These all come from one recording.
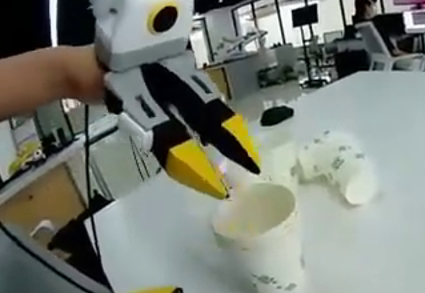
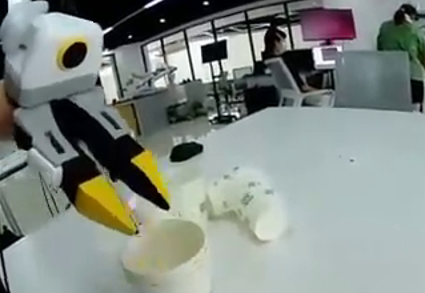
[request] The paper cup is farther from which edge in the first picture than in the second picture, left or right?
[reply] left
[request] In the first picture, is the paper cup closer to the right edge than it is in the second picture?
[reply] yes
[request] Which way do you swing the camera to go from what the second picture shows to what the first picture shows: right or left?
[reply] left
